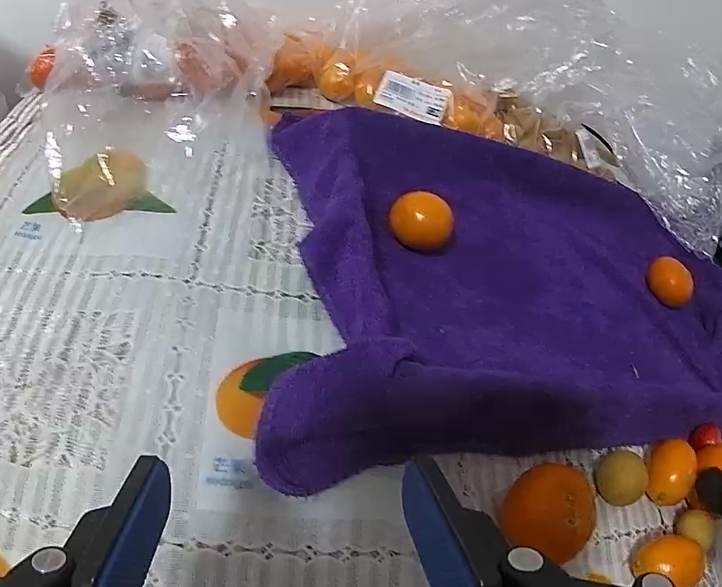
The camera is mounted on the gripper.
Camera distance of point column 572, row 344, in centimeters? 25.6
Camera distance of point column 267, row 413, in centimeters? 15.7
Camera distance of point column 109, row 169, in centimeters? 24.1
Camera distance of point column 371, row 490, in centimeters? 17.2
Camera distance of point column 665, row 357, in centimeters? 27.9
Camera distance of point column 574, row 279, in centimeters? 30.1
